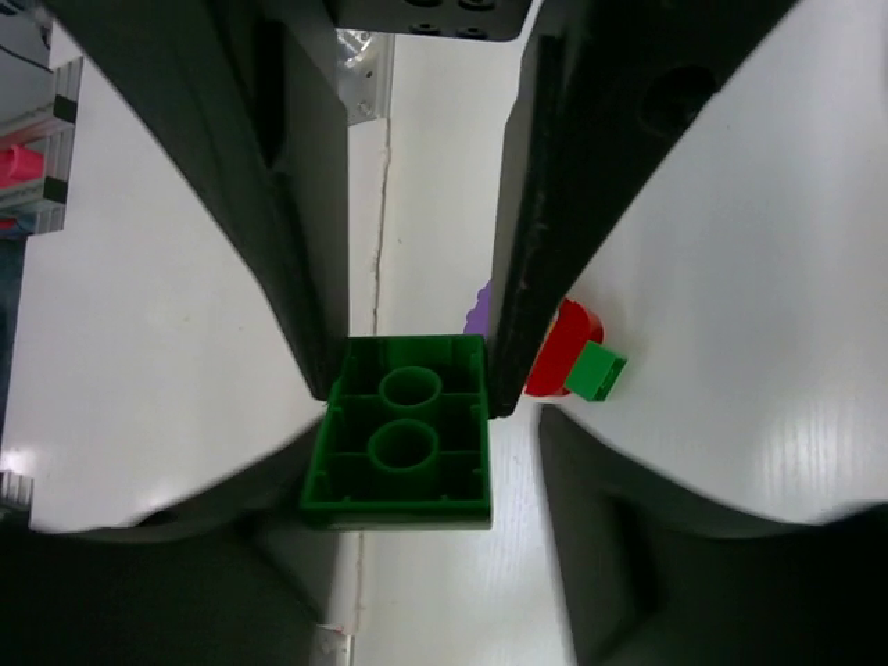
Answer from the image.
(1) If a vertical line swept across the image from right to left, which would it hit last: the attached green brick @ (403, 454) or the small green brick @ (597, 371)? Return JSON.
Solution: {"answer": "the attached green brick"}
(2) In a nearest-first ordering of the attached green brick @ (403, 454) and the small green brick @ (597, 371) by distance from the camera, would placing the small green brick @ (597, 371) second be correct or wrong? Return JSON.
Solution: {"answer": "correct"}
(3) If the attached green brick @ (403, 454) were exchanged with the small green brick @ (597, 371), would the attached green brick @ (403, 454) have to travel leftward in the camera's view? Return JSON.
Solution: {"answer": "no"}
